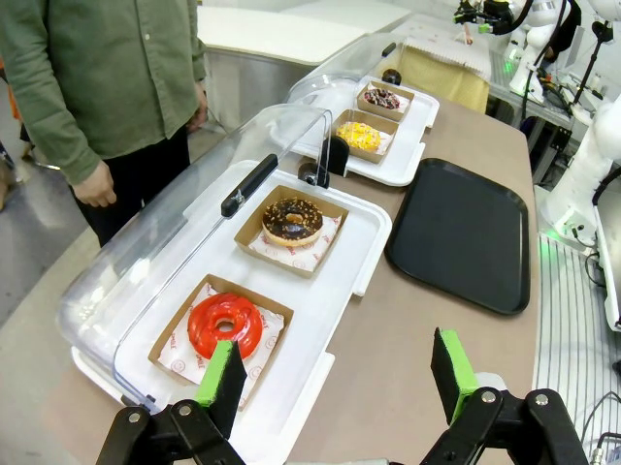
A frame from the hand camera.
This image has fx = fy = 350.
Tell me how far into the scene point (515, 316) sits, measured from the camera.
49.0 cm
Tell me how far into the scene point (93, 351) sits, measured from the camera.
24.2 cm
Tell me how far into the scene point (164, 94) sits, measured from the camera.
65.1 cm
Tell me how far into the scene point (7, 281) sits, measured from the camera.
128.8 cm
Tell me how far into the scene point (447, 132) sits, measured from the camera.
83.7 cm
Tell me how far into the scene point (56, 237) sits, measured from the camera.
149.4 cm
